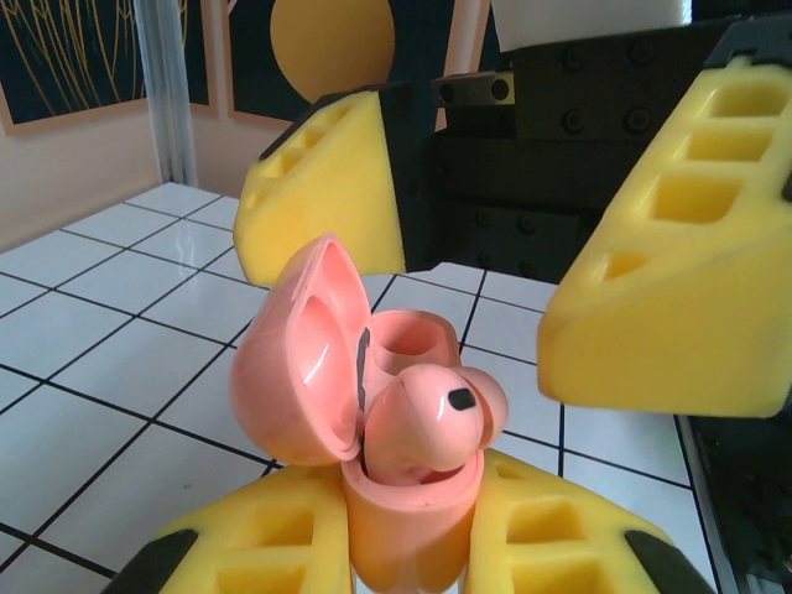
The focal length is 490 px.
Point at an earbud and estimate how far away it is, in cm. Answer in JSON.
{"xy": [425, 423], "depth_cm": 6.2}
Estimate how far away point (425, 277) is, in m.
0.592
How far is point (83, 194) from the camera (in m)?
0.653
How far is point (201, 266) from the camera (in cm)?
55.4
